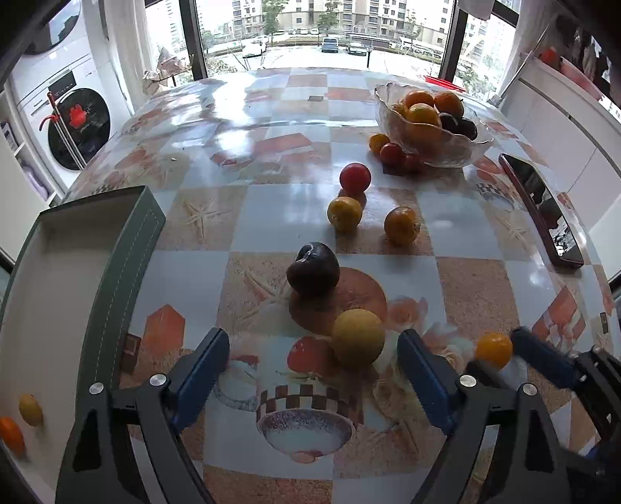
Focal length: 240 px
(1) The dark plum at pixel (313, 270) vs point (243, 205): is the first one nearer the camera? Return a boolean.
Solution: true
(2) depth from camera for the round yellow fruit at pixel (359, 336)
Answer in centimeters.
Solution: 9.7 cm, roughly.
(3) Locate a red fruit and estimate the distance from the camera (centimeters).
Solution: (355, 177), 16.0 cm
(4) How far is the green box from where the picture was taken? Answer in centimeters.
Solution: The camera is 13.3 cm from the green box.
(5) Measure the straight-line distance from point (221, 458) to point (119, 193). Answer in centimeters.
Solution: I get 18.8 cm.
